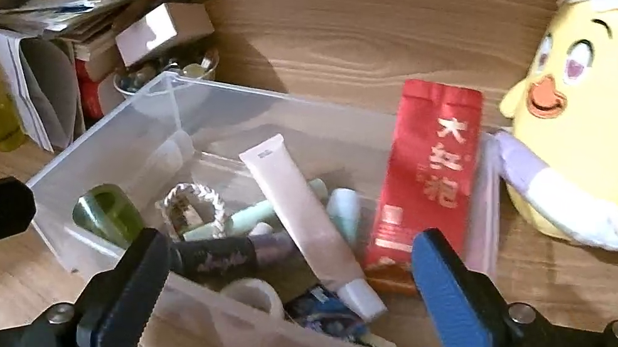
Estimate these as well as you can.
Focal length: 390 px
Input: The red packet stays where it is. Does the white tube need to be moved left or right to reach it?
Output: right
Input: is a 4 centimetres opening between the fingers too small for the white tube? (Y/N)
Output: N
